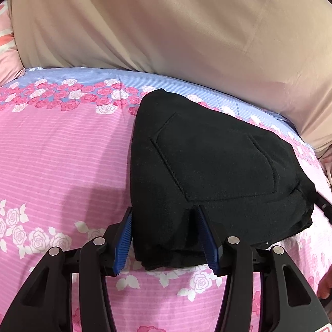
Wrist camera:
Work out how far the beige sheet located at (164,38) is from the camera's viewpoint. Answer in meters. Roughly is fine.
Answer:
Approx. 0.25 meters.
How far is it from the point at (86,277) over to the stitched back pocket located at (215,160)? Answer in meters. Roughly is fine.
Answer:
Approx. 0.13 meters.
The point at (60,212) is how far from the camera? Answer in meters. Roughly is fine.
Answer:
Approx. 0.13 meters.
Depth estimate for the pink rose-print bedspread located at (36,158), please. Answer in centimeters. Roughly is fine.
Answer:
Approx. 15 centimeters.
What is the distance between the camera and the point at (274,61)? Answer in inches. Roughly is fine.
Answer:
Approx. 9 inches.
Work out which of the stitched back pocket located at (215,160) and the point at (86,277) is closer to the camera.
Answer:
The point at (86,277).
